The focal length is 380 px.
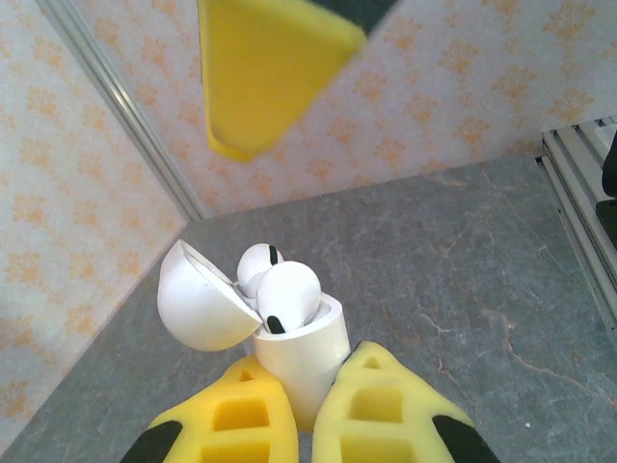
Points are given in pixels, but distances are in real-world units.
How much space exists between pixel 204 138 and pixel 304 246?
0.34 metres

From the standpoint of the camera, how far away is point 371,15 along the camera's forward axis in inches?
3.05

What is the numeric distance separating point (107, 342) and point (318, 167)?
19.27 inches

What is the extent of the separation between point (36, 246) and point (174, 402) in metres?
0.35

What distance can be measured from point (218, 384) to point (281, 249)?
1.854ft

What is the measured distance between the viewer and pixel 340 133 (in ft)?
2.31

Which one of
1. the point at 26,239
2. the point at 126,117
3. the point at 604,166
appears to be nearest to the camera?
the point at 604,166

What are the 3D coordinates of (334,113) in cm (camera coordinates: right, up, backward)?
(5.4, 21.4, -68.2)

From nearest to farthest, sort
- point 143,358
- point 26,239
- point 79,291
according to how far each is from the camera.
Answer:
point 143,358
point 26,239
point 79,291

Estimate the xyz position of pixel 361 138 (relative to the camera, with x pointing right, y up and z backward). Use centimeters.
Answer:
(10.5, 17.3, -69.7)

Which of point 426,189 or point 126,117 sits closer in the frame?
point 426,189

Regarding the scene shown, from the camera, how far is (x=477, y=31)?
0.55 m

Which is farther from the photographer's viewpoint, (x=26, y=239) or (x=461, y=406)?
(x=26, y=239)

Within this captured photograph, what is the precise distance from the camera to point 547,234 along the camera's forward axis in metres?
0.44

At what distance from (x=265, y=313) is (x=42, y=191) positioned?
2.260 ft

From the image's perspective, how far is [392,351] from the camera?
39.6 centimetres

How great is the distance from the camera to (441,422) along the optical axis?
0.06 metres

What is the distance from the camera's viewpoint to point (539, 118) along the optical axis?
599mm

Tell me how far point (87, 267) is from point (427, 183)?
0.61 meters

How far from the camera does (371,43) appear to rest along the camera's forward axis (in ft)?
1.95

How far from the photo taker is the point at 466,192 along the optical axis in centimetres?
56.5

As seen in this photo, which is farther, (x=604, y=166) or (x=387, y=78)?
(x=387, y=78)

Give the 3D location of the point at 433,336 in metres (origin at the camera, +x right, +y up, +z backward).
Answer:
(0.134, -0.107, -0.392)
